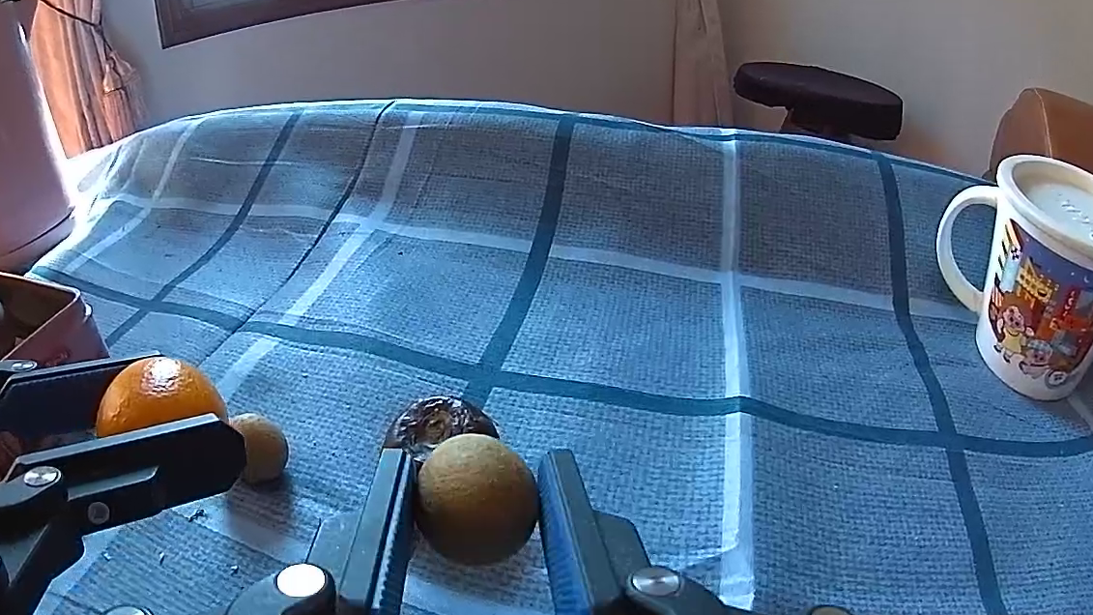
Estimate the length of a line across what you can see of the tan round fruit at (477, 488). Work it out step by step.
Physical size ≈ 2.7 cm
Opposite edges: (477, 433), (477, 564)
Size in pixels = 564 − 433 = 131 px
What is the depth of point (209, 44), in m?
1.071
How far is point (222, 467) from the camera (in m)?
0.122
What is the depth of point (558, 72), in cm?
177.6
